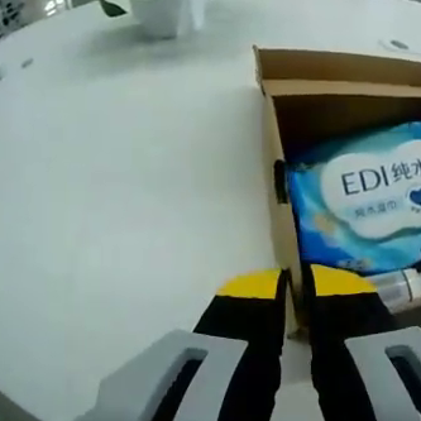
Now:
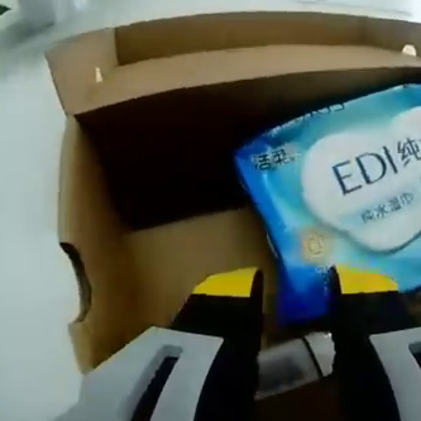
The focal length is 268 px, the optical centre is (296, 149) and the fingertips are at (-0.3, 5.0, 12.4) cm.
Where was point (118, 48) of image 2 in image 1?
[262, 66]
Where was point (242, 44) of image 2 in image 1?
[342, 78]
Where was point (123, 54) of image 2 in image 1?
[265, 72]
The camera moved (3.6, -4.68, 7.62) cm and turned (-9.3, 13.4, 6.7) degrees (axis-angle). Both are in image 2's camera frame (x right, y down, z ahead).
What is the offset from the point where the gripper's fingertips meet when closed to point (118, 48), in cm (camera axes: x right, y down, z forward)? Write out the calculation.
In image 1: (262, 66)
Lens distortion: too large to triangulate
Depth by eye ~ 20.0 cm
Right of the camera ~ -17.1 cm
Down from the camera ~ -9.7 cm
From the fingertips = (right, down, depth) - fingertips = (-17.1, -9.7, 20.0) - (-0.3, 5.0, 12.4) = (-16.8, -14.7, 7.6) cm
Would closing now pinch that exact spot? no
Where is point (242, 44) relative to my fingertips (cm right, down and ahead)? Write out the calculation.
In image 1: (342, 78)
Lens distortion: too large to triangulate
Depth by eye ~ 26.0 cm
Right of the camera ~ -5.7 cm
Down from the camera ~ -11.0 cm
From the fingertips = (right, down, depth) - fingertips = (-5.7, -11.0, 26.0) - (-0.3, 5.0, 12.4) = (-5.4, -16.0, 13.6) cm
Would closing now pinch that exact spot? no
